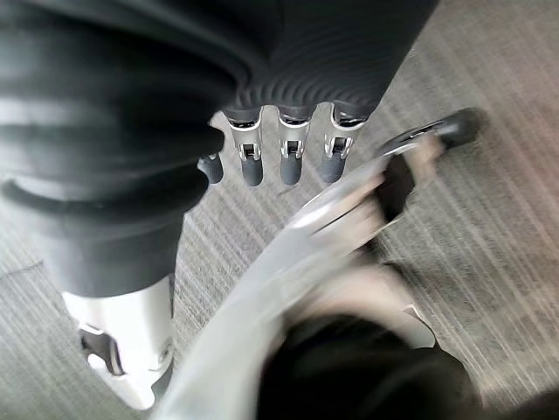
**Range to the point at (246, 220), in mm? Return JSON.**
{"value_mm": 645}

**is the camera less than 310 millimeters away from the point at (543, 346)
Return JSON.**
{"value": false}

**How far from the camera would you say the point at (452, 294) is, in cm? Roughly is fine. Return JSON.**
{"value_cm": 61}

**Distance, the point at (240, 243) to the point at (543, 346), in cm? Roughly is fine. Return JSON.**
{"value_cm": 74}

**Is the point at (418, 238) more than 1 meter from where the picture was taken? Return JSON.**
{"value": false}

